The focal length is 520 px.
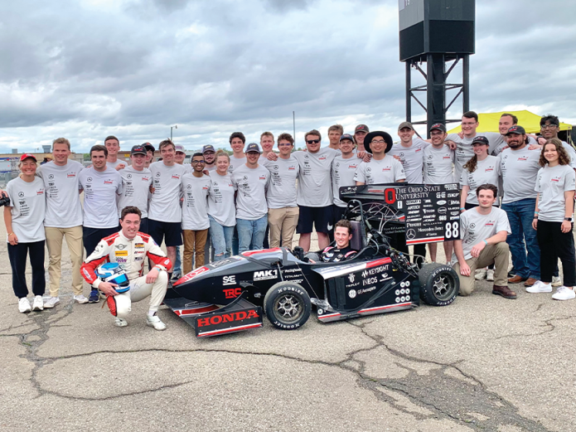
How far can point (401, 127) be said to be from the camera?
26.4ft

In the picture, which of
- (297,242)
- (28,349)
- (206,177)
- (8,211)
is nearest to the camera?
(28,349)

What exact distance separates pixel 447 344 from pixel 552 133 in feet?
13.4

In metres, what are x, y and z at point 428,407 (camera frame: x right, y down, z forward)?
(0.99, 1.35, 3.68)

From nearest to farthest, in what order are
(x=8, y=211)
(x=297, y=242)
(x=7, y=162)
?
(x=8, y=211) < (x=297, y=242) < (x=7, y=162)

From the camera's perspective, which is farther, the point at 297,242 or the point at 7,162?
the point at 7,162

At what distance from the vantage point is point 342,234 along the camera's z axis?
630cm

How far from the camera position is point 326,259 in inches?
249

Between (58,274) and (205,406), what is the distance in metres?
3.95

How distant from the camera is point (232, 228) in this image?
25.0 feet

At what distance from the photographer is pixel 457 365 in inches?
175

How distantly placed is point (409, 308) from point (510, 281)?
2125 millimetres

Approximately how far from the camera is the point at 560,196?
6530mm

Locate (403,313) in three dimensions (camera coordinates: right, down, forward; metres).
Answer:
(1.35, 1.14, 6.11)

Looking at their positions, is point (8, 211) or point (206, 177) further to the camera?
point (206, 177)

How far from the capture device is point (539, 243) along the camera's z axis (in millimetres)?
6815

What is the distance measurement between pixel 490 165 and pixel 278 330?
13.1 feet

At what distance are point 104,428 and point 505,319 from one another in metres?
4.29

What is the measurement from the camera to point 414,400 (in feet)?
12.4

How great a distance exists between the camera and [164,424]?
135 inches

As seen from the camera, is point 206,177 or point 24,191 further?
point 206,177

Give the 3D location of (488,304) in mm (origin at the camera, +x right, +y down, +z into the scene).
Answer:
(2442, 1080, 6353)

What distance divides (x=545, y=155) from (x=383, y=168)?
2.11m
